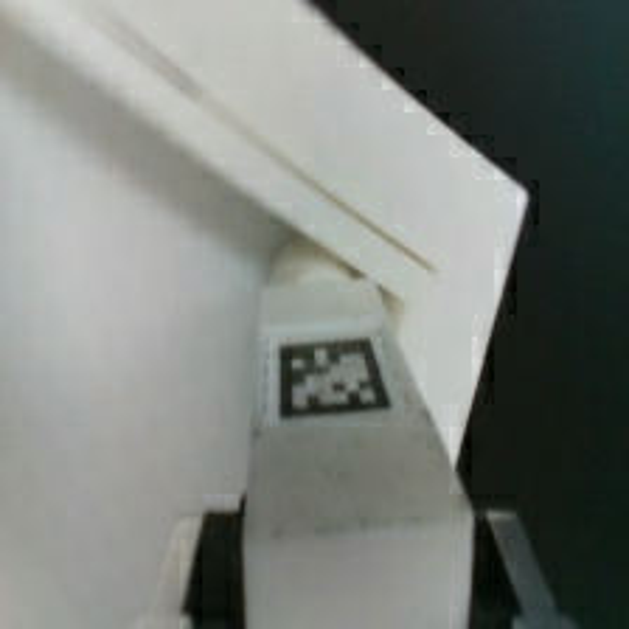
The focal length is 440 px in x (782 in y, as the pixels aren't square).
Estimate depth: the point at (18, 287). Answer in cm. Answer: Somewhere near 13.4 cm.
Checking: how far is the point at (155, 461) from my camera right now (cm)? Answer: Approximately 14.9 cm.
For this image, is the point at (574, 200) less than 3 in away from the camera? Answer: No
